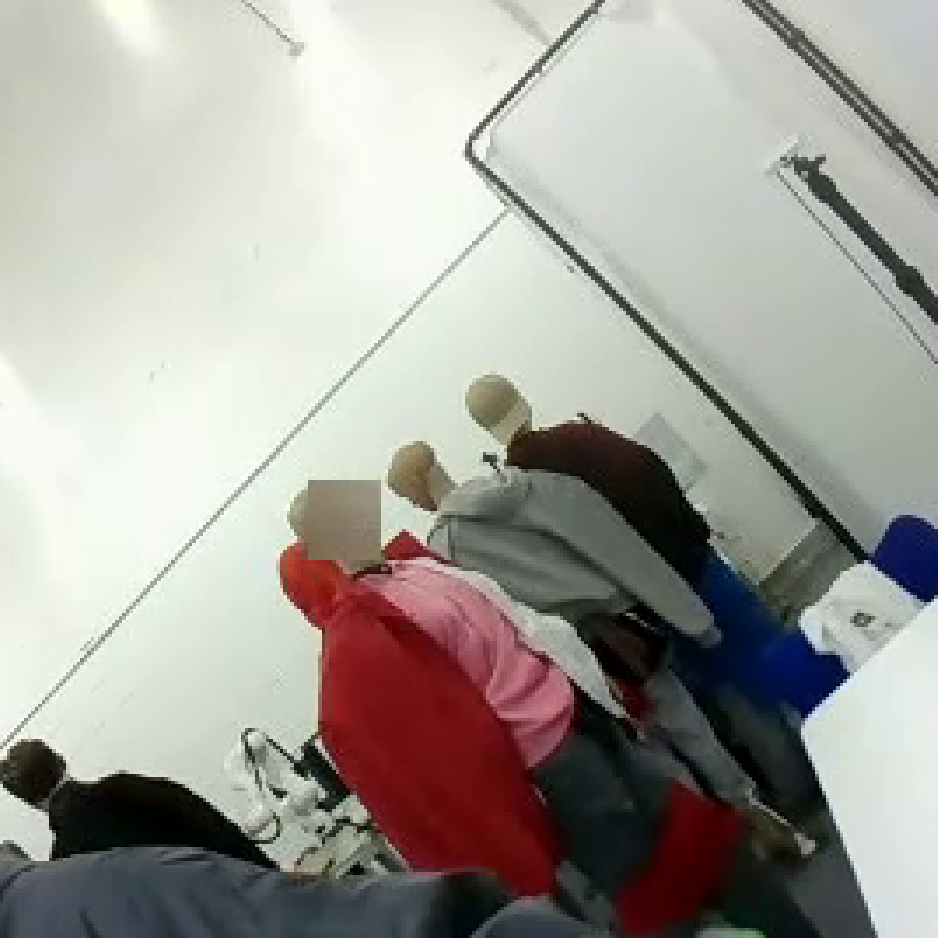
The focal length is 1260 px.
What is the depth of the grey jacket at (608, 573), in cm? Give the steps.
Real size ~ 79.0 cm
Edge pixels: (455, 487), (714, 632)
Size in pixels = sqrt((714 - 455)**2 + (632 - 487)**2) = 297 px
Depth = focal length * real size / size in pixels = 1260 * 79.0 / 297 = 335.2 cm
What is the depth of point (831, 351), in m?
3.27
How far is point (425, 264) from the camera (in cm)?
512.1
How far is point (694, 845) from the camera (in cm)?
236.4
